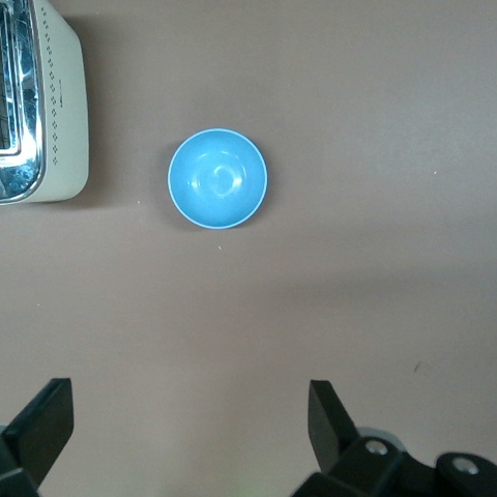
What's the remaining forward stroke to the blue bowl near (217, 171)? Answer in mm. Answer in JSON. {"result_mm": 416}
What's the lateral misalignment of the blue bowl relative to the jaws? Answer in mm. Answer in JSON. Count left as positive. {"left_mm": -13}
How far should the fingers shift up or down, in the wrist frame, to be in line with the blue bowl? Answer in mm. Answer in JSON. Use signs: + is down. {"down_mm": -141}
